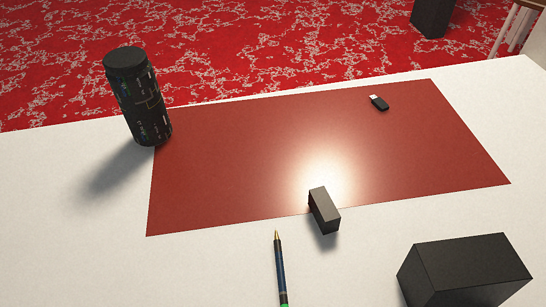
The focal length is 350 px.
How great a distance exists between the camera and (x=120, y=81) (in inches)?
18.91

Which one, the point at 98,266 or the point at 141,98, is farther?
the point at 141,98

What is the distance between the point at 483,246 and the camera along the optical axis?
362 millimetres

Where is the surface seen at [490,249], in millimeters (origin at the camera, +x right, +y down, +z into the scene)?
(222, 98, 359)

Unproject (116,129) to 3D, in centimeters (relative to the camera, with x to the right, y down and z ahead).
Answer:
(-27.4, -4.2, 61.5)

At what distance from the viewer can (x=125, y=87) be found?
0.487m

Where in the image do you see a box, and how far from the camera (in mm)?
(462, 272), 344 mm

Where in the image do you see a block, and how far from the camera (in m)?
(323, 210), 0.451 m

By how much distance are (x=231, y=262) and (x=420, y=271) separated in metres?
0.220

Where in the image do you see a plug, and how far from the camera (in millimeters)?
[379, 103], 629 millimeters

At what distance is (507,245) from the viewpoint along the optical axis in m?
0.362

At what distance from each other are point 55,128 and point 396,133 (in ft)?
1.939

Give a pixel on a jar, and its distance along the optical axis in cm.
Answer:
(138,94), 50.0 cm

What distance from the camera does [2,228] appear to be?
48.6 cm

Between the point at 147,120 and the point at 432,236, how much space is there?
0.437 metres

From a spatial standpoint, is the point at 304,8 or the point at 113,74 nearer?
the point at 113,74

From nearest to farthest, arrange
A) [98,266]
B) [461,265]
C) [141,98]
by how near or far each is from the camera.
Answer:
[461,265] < [98,266] < [141,98]

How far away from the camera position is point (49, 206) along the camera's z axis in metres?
0.508

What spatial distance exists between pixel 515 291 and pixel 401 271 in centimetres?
11.0

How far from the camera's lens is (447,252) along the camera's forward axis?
1.175 ft

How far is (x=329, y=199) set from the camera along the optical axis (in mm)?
462
